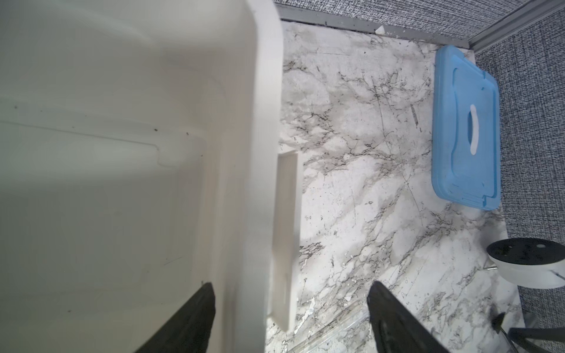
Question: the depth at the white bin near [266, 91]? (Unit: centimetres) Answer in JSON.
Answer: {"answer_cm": 8.9}

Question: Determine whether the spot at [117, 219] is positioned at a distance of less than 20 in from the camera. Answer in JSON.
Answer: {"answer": true}

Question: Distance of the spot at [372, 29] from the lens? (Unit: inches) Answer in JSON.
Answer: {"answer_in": 15.4}

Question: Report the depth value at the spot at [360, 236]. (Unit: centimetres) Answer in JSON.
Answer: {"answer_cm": 32.0}

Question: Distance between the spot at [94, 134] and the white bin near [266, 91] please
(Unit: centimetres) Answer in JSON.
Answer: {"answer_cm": 21.1}

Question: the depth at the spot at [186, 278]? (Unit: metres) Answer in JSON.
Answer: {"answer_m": 0.214}

